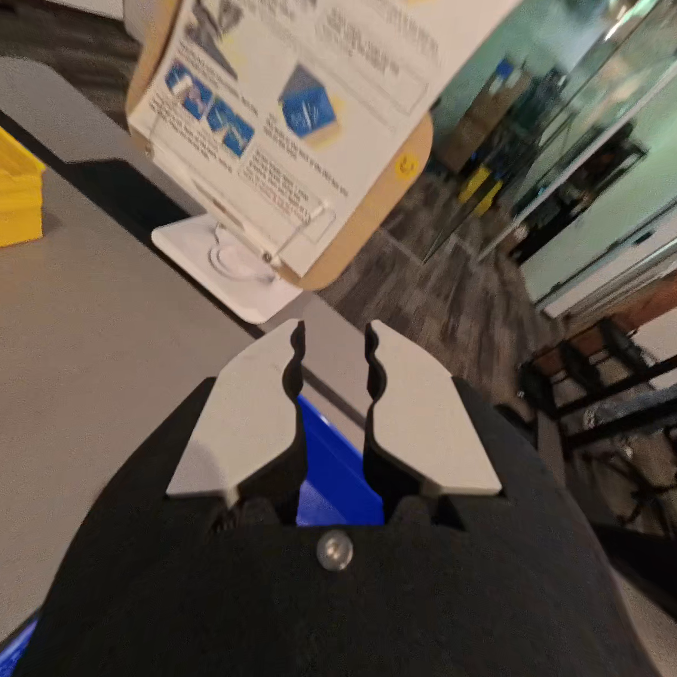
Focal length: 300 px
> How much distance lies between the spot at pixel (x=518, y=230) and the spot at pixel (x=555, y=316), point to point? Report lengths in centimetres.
134.6 centimetres
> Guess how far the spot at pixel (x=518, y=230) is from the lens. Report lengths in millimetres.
4282 millimetres
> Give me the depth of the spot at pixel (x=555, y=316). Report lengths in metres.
3.849 metres
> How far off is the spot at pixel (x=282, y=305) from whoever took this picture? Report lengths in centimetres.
52.8 centimetres
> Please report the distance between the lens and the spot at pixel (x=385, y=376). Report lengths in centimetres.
9.5 centimetres
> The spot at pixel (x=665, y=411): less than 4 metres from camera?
yes
